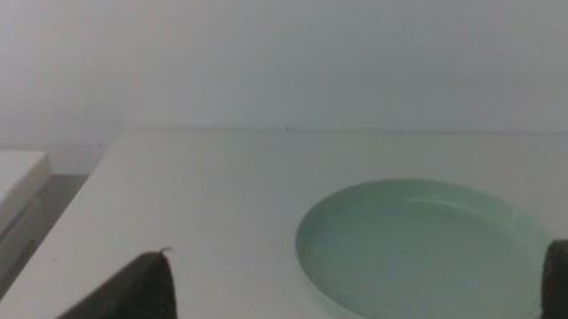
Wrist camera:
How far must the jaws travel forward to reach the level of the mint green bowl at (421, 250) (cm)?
28.8
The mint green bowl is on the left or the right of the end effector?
right
